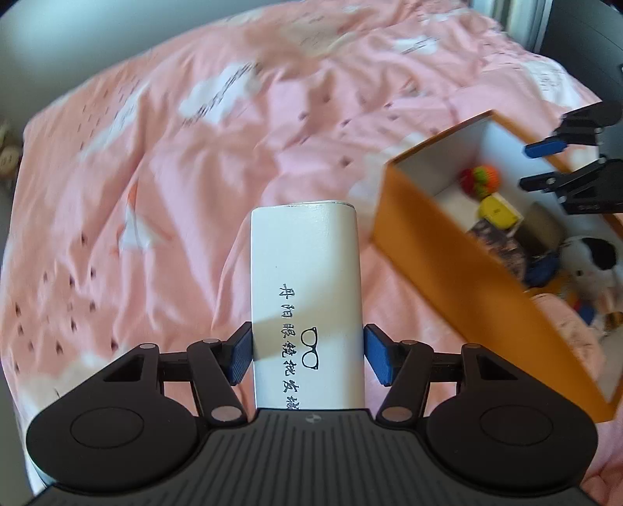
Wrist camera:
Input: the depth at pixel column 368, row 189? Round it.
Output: 31cm
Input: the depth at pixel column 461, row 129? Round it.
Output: 27cm
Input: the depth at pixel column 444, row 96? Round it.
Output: 41cm
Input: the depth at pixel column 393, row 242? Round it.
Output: 28cm
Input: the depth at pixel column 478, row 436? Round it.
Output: 5cm
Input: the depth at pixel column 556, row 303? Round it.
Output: 20cm
